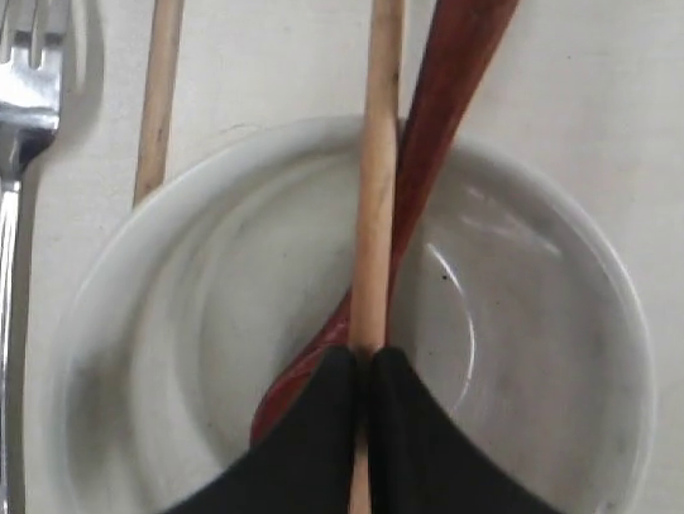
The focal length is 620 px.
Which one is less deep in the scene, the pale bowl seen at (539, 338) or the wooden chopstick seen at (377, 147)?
wooden chopstick
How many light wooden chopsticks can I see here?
There are two light wooden chopsticks.
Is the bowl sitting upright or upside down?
Upright
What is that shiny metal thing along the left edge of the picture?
A metal fork
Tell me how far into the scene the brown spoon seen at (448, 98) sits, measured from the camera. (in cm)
11.0
